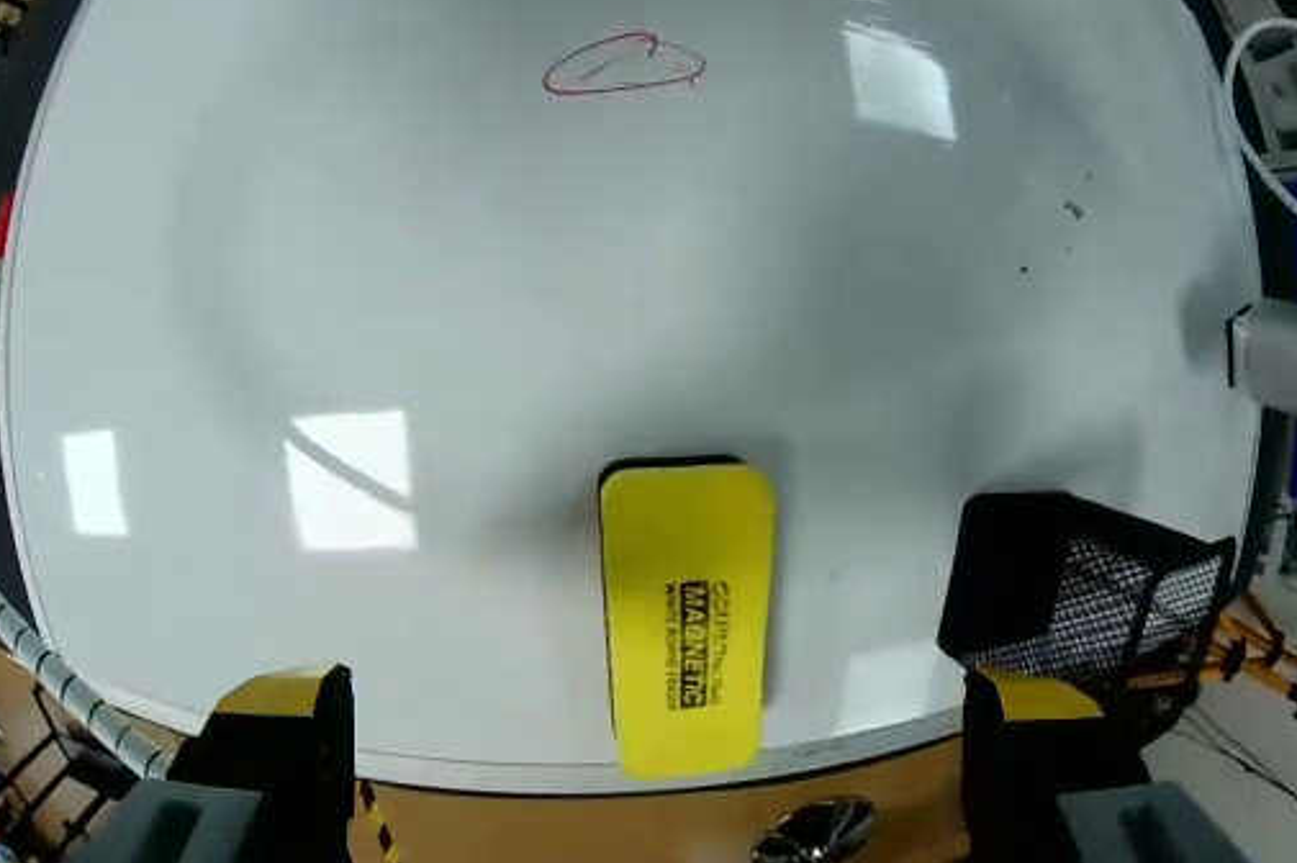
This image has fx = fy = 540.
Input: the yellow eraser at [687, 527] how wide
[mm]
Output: Something like 48 mm.
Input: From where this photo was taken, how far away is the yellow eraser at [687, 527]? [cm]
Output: Its depth is about 15.2 cm.
